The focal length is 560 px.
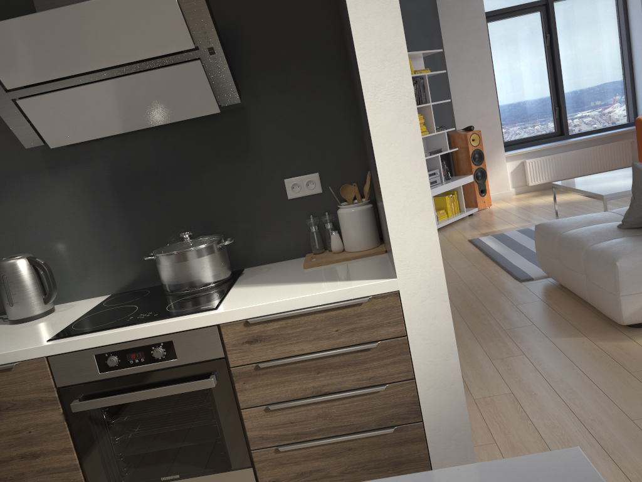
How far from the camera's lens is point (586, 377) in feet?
8.54

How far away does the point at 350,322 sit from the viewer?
1.81 m

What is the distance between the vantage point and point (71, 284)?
2443mm

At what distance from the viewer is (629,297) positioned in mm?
2864

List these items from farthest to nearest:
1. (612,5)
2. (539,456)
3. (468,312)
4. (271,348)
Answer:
(612,5) > (468,312) > (271,348) > (539,456)

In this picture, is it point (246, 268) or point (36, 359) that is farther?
point (246, 268)

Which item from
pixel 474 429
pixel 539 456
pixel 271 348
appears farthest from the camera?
pixel 474 429

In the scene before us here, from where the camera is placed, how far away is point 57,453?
1.93 metres

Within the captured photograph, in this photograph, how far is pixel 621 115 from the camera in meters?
7.82

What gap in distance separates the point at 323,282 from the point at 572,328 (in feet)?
6.30

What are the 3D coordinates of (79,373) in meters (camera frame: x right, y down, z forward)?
(-0.81, 0.44, 1.87)

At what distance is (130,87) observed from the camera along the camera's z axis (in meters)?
2.08

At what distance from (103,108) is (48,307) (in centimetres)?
85

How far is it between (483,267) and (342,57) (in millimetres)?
2921

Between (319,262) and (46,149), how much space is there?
125cm

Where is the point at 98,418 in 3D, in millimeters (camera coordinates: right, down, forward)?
(-763, 607, 1904)

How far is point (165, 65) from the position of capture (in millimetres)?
2068

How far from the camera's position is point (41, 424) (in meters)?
1.91

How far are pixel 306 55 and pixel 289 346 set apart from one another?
3.80 ft

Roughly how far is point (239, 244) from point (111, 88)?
0.79m

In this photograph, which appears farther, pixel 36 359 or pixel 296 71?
pixel 296 71

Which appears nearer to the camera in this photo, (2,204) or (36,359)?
(36,359)

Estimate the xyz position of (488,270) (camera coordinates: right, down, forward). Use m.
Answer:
(1.37, 0.24, 4.57)
